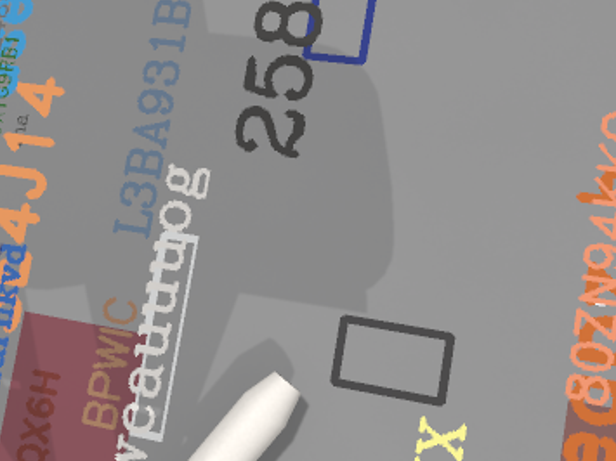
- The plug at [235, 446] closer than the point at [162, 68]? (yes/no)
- Yes.
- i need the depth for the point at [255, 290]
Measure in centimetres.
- 15.9 cm.
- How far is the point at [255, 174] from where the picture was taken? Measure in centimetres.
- 16.3 cm.
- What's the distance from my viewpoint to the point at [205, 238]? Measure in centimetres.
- 16.0 cm.
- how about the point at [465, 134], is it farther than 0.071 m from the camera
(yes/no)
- Yes.
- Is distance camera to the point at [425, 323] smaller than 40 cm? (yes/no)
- Yes.
